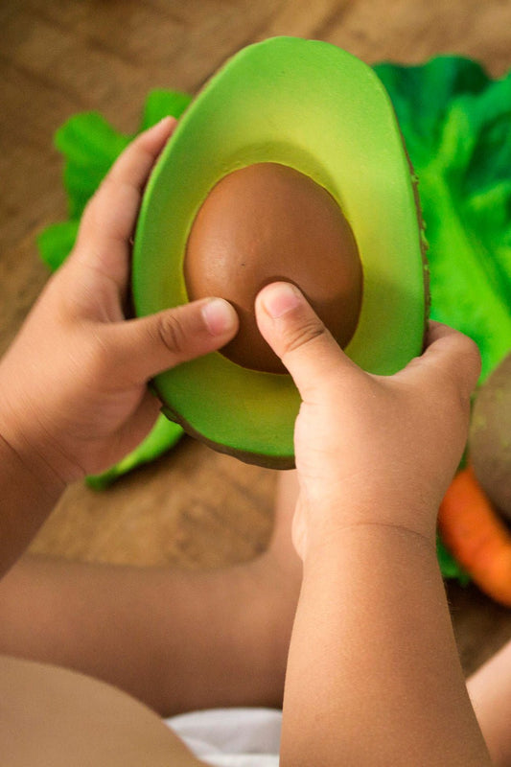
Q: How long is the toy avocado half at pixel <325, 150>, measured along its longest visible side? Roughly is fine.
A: 4 inches.
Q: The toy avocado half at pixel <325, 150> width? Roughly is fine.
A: 3 inches.
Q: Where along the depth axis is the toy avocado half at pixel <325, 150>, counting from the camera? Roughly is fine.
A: 11 inches.
